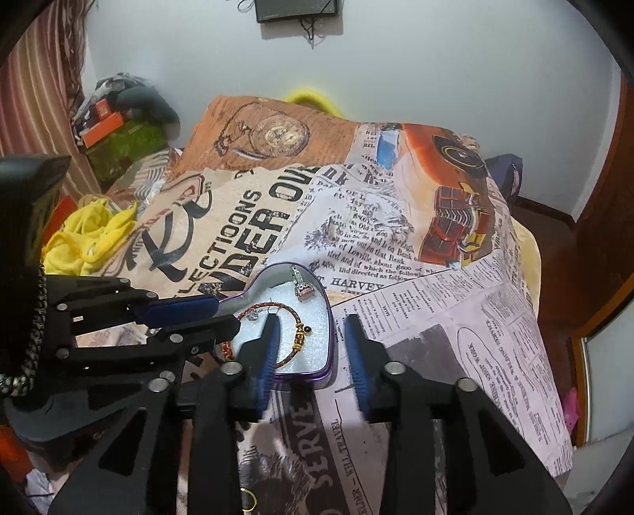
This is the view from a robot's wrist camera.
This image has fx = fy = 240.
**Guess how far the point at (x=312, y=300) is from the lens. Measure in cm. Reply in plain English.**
The distance from the camera to the point at (x=312, y=300) comes out to 19.2 centimetres.

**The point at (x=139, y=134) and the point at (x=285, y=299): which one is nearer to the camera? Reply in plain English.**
Weighing the point at (x=139, y=134) against the point at (x=285, y=299) for camera distance, the nearer is the point at (x=285, y=299).

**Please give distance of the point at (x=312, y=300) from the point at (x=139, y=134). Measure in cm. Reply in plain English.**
The Euclidean distance from the point at (x=312, y=300) to the point at (x=139, y=134) measures 165.9 centimetres.

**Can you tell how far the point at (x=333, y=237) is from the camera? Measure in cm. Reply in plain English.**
From the lens, the point at (x=333, y=237) is about 25.2 centimetres away.

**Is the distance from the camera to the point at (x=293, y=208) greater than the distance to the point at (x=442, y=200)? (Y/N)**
N

